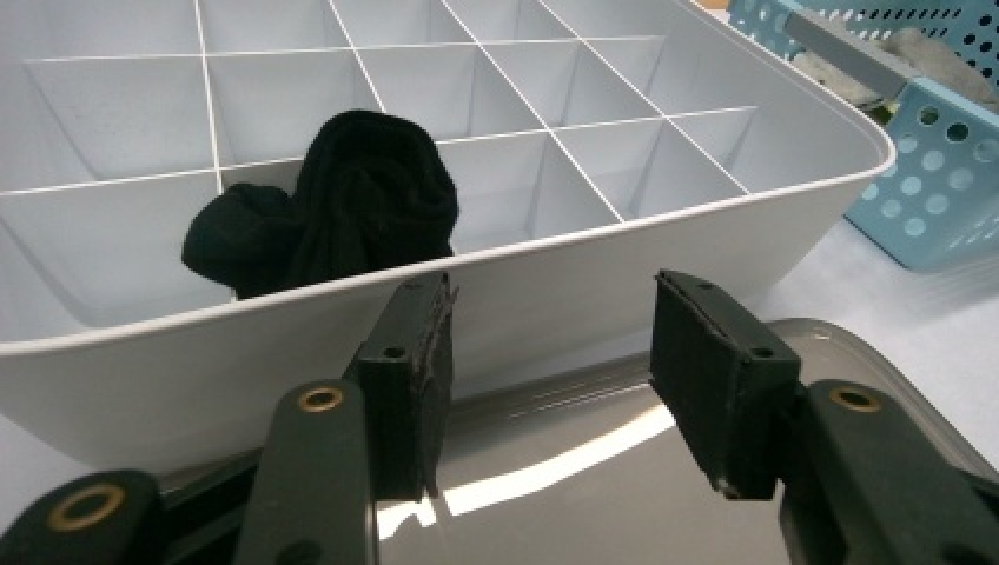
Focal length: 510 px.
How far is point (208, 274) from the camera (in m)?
0.13
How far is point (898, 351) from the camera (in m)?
0.23
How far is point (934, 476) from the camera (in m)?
0.05
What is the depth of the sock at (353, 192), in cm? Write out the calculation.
Physical size: about 7.0 cm
Endpoints: (190, 227), (448, 173)
Size in pixels = sqrt((448 - 190)^2 + (227 - 173)^2) = 264 px
Distance = focal length * physical size / size in pixels = 510 * 7.0 / 264 = 13.5 cm
